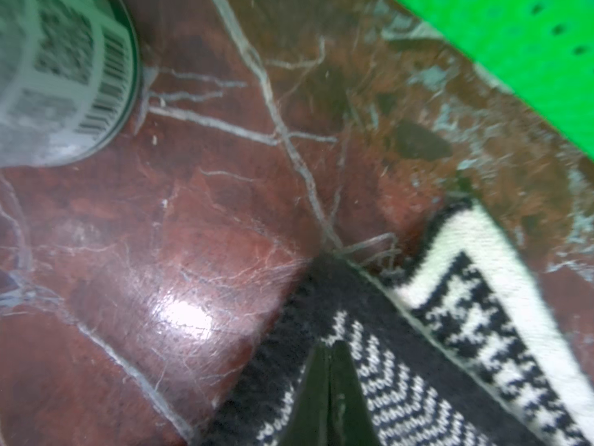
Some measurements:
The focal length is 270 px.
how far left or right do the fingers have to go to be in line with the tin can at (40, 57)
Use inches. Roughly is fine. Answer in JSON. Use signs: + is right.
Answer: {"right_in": -3}
